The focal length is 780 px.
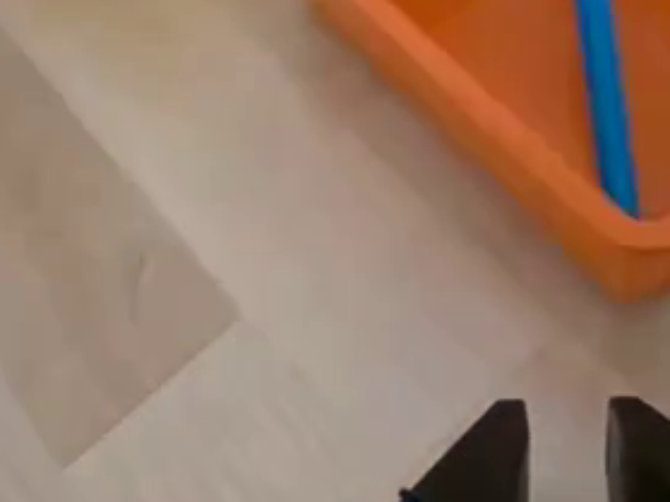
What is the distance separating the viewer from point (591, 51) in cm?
15.0

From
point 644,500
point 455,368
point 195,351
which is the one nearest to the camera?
point 644,500

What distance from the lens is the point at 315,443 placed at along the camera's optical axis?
15.3cm

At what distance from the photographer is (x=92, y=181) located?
0.664ft

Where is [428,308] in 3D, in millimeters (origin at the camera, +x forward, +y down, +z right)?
(158, 12, 20)

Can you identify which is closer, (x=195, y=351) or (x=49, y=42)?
(x=195, y=351)

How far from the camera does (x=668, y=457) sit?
77 mm

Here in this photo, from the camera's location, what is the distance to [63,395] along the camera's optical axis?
176 mm

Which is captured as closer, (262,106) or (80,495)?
(80,495)

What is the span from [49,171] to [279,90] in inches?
2.37

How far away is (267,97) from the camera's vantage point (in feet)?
0.65

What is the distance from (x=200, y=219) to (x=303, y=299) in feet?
0.11

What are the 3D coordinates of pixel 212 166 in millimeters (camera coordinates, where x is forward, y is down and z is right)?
(194, -20, -28)

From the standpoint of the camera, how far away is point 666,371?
13.7cm

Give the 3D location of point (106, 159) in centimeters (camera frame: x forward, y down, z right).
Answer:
(20.4, -2.2, -5.4)

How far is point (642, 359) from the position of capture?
139 mm

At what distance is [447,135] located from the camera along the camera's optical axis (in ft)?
0.58

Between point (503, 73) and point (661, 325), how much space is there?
71mm

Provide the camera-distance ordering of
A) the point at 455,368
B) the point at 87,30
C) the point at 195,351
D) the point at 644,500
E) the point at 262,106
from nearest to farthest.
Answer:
the point at 644,500
the point at 455,368
the point at 195,351
the point at 262,106
the point at 87,30

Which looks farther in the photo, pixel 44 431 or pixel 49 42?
pixel 49 42

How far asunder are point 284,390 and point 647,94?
0.332 ft

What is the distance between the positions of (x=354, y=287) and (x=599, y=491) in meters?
0.07

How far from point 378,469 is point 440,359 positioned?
2.5 centimetres
